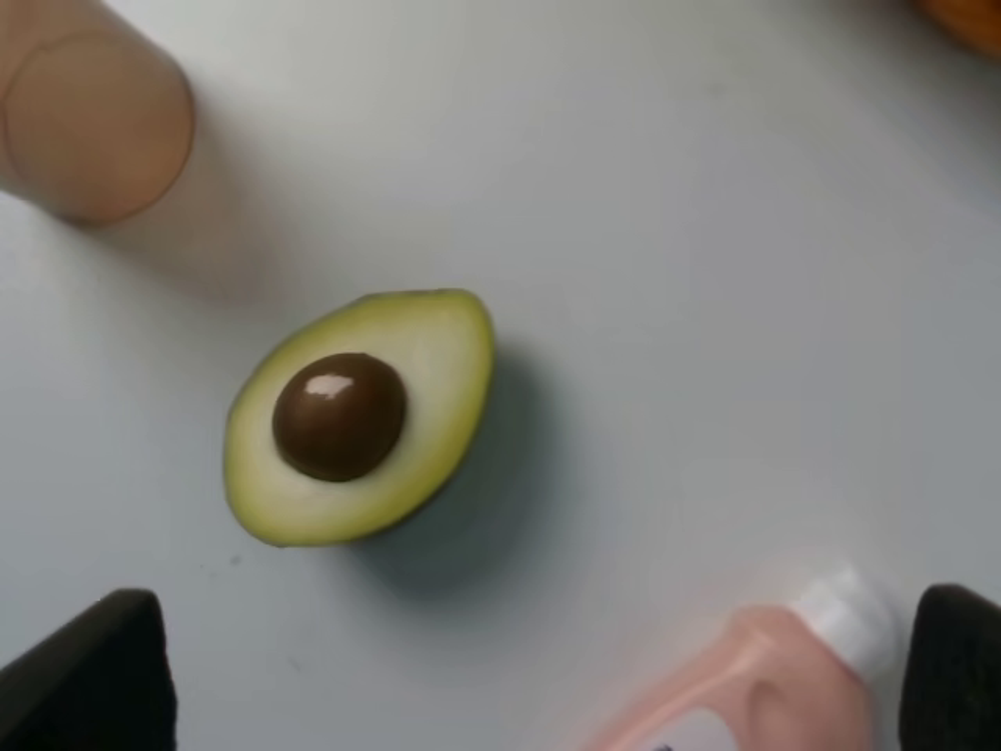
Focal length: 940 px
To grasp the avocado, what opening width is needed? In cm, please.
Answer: 8.2
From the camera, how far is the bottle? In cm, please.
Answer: 24.5
